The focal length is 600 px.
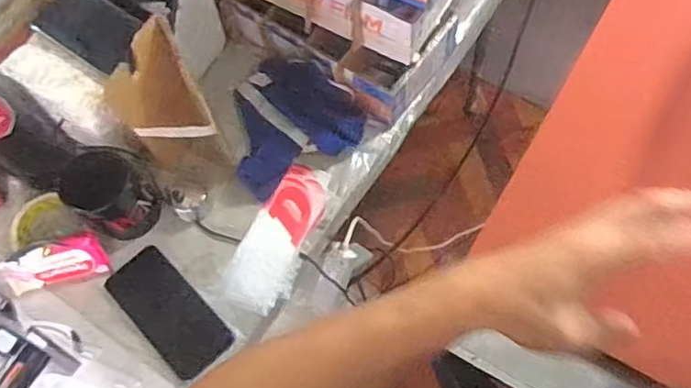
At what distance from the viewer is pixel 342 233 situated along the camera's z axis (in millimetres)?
840

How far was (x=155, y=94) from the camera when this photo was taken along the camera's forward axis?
703 mm

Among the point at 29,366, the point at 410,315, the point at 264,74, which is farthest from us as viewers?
the point at 264,74

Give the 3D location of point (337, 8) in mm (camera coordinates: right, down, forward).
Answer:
(-7, -226, 759)

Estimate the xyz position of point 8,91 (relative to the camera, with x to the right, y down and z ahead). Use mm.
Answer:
(-357, -108, 698)

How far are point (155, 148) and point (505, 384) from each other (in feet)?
1.701

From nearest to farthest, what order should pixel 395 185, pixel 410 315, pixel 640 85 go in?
pixel 410 315 → pixel 640 85 → pixel 395 185

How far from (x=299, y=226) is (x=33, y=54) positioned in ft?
1.227

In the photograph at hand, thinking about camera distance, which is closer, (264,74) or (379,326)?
(379,326)

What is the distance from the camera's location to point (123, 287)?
0.771 meters

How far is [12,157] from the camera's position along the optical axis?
813 millimetres

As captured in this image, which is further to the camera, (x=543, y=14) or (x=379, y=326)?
(x=543, y=14)

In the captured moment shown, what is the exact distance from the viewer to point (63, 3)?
31.34 inches

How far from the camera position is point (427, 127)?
5.865 feet

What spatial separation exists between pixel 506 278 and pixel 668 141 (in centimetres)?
38.8

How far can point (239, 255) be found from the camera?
0.774 m

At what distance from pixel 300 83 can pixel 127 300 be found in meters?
0.348

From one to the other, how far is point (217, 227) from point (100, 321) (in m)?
0.178

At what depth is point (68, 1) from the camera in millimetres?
794

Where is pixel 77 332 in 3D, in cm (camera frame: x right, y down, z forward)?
(-31.7, 16.8, 75.3)

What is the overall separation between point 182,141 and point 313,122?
0.563 feet

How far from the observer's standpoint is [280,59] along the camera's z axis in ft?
2.776

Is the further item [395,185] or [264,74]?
[395,185]
